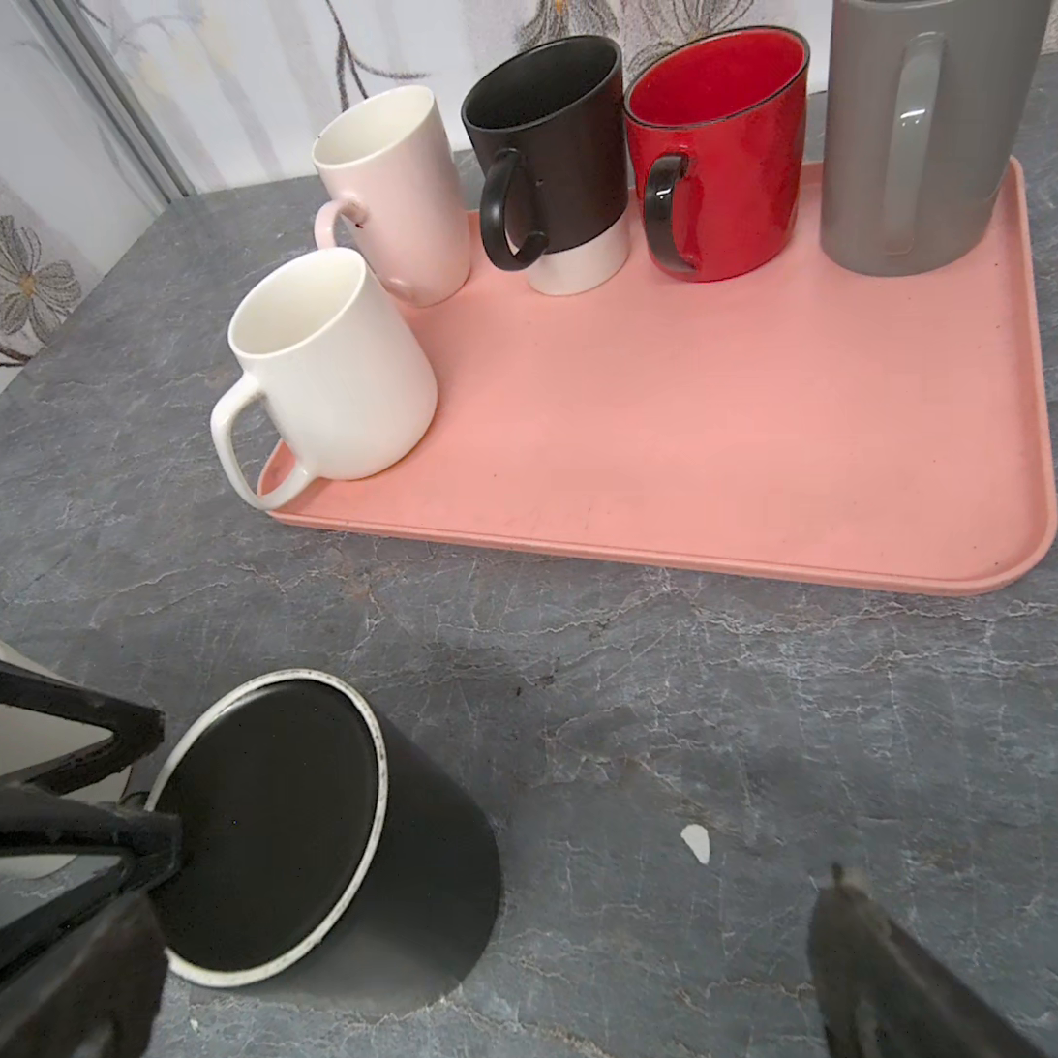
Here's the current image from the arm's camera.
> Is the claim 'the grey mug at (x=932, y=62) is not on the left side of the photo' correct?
yes
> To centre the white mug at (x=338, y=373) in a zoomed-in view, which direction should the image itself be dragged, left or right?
right
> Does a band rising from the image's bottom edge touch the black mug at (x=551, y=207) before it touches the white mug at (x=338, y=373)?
no
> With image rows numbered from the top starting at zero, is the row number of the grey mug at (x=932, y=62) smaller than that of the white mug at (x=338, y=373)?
yes
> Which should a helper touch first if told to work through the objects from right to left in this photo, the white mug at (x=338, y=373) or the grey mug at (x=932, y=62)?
the grey mug
